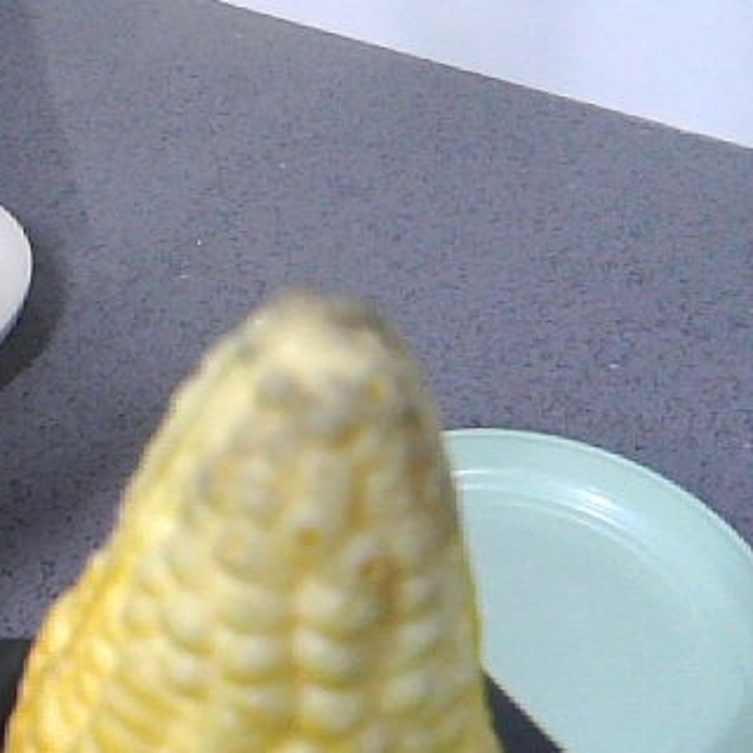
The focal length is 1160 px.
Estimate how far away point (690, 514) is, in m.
0.457
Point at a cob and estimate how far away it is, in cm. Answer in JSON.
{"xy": [252, 751], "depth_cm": 7.6}
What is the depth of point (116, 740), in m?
0.079
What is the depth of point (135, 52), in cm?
81.8
